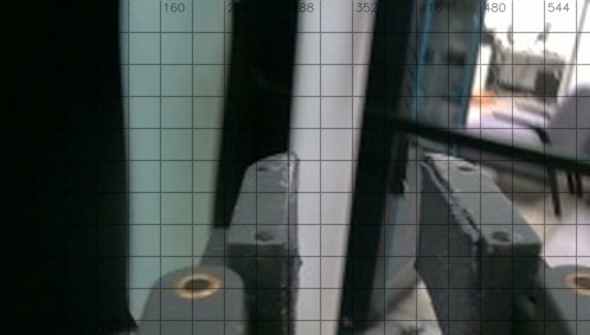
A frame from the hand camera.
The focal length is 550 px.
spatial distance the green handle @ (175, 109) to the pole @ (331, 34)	0.045 metres
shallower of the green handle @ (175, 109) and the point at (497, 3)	The green handle @ (175, 109)
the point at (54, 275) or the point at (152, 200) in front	The point at (152, 200)
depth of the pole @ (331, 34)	0.146 metres
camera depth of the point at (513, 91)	4.667 metres
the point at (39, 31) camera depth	1.120 metres
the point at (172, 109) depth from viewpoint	0.136 metres
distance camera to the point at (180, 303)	0.068 metres
